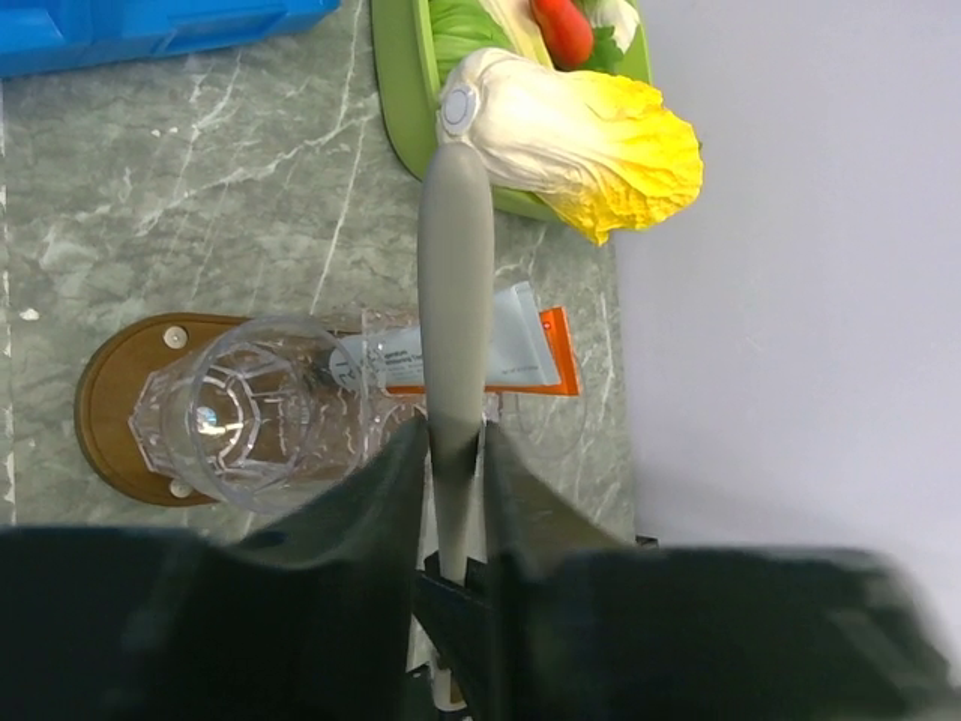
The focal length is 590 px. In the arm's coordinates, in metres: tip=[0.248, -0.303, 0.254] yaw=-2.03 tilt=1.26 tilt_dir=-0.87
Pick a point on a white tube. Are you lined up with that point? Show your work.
White tube: at (518, 353)
Going straight down, the gripper lands at: (173, 444)
Error right in the picture ≈ 0.106 m
Error up in the picture ≈ 0.045 m
Picture right, in the arm's axes = (cos(yaw), sin(yaw)) = (cos(-2.03), sin(-2.03)) = (-0.443, -0.896)
Picture up, in the arm's axes = (-sin(yaw), cos(yaw)) = (0.896, -0.443)
Move = error right × picture right + error up × picture up = 0.106 × (-0.443, -0.896) + 0.045 × (0.896, -0.443) = (-0.007, -0.115) m
Goal = tip + move = (0.248, -0.303) + (-0.007, -0.115) = (0.241, -0.418) m
Length of the move = √((-0.007)² + (-0.115)²) = 0.115 m
Lined up (within 0.02 m)? 0.115 ≥ 0.02, so no
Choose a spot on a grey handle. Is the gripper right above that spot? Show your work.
Grey handle: at (455, 226)
Going straight down, the gripper lands at: (173, 444)
Error right in the picture ≈ -0.036 m (measured parallel to the ground, though from here the point appears right of the landing spot)
Error up in the picture ≈ 0.036 m
Picture right, in the arm's axes = (cos(yaw), sin(yaw)) = (cos(-2.03), sin(-2.03)) = (-0.443, -0.896)
Picture up, in the arm's axes = (-sin(yaw), cos(yaw)) = (0.896, -0.443)
Move = error right × picture right + error up × picture up = -0.036 × (-0.443, -0.896) + 0.036 × (0.896, -0.443) = (0.048, 0.016) m
Goal = tip + move = (0.248, -0.303) + (0.048, 0.016) = (0.296, -0.287) m
Length of the move = √(0.048² + 0.016²) = 0.051 m
Lined up (within 0.02 m)? 0.051 ≥ 0.02, so no
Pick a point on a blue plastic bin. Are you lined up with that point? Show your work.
Blue plastic bin: at (48, 36)
Going straight down, the gripper lands at: (173, 444)
Error right in the picture ≈ -0.061 m
Error up in the picture ≈ 0.168 m
Picture right, in the arm's axes = (cos(yaw), sin(yaw)) = (cos(-2.03), sin(-2.03)) = (-0.443, -0.896)
Picture up, in the arm's axes = (-sin(yaw), cos(yaw)) = (0.896, -0.443)
Move = error right × picture right + error up × picture up = -0.061 × (-0.443, -0.896) + 0.168 × (0.896, -0.443) = (0.178, -0.020) m
Goal = tip + move = (0.248, -0.303) + (0.178, -0.020) = (0.426, -0.323) m
Length of the move = √(0.178² + (-0.020)²) = 0.179 m
Lined up (within 0.02 m)? 0.179 ≥ 0.02, so no
